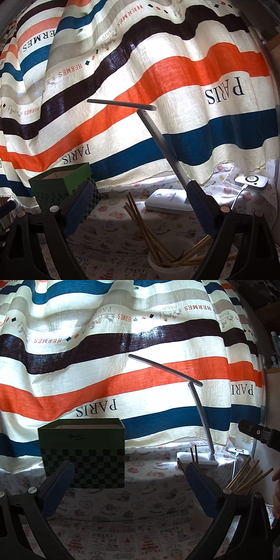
Looking through the camera, the green checkered cardboard box at x=82, y=452 is about 22 cm away.
Looking through the camera, the coarse-woven striped curtain at x=108, y=381 is about 37 cm away.
Looking through the camera, pixel x=210, y=441 is about 34 cm away.
Looking through the camera, pixel x=24, y=480 is about 22 cm away.
